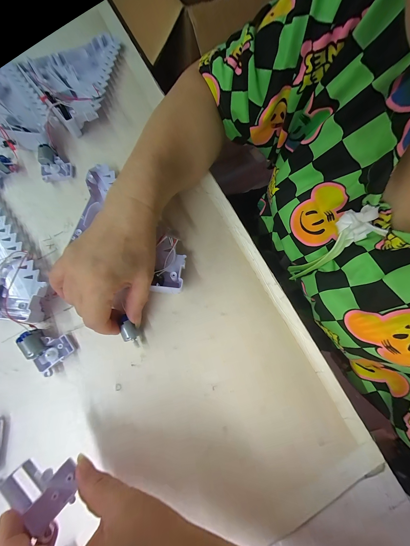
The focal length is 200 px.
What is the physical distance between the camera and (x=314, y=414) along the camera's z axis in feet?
0.687

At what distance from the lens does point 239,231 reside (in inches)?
10.22

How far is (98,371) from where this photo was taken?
216 millimetres

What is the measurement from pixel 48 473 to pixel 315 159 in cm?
36.3

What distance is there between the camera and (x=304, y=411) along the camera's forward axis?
8.29 inches

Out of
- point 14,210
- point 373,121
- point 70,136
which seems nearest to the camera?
point 373,121

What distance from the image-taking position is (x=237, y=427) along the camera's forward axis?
0.204 meters

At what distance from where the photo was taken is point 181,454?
19.7 cm

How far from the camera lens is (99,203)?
0.241 m

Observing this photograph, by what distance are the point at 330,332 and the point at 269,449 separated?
13.9 centimetres

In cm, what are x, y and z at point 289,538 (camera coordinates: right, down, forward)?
(7.7, 24.1, 18.2)

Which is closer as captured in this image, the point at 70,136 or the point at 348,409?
the point at 348,409

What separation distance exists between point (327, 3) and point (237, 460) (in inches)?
15.55

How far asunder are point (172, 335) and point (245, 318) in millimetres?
85

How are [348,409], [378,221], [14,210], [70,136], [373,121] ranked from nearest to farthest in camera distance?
[373,121] < [378,221] < [348,409] < [14,210] < [70,136]

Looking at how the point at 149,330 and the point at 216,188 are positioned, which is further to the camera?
the point at 216,188

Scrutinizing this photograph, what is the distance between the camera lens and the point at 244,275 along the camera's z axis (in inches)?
9.66

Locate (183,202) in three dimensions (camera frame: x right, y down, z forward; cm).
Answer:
(-2.8, -9.2, 26.1)

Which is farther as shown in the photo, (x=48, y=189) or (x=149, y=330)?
(x=48, y=189)

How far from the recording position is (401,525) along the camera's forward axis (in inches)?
7.39

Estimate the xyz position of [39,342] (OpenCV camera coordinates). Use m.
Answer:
(-0.173, 0.073, 0.210)

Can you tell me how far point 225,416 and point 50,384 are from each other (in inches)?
7.39

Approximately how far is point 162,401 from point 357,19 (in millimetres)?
362
